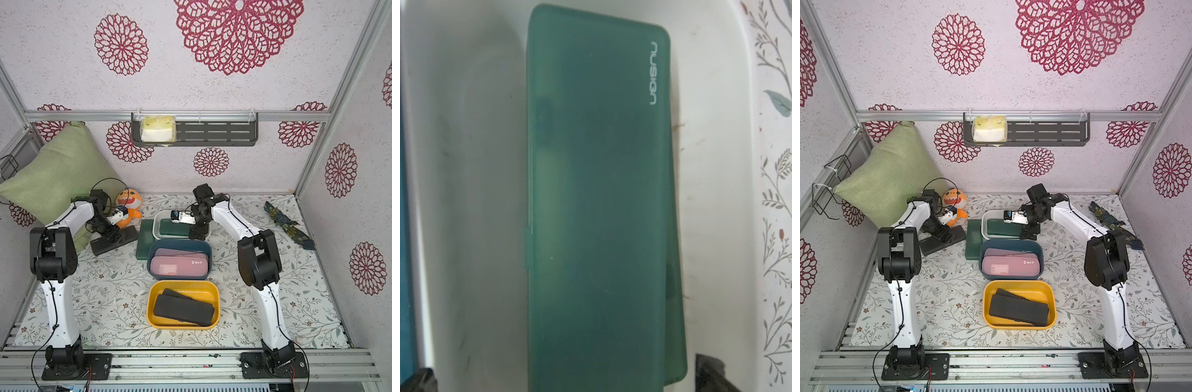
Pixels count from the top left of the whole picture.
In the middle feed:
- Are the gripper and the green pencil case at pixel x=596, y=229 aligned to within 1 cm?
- no
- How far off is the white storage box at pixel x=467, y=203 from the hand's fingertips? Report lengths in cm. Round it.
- about 10 cm
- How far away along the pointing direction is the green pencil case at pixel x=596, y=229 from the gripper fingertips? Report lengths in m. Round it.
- about 0.06 m
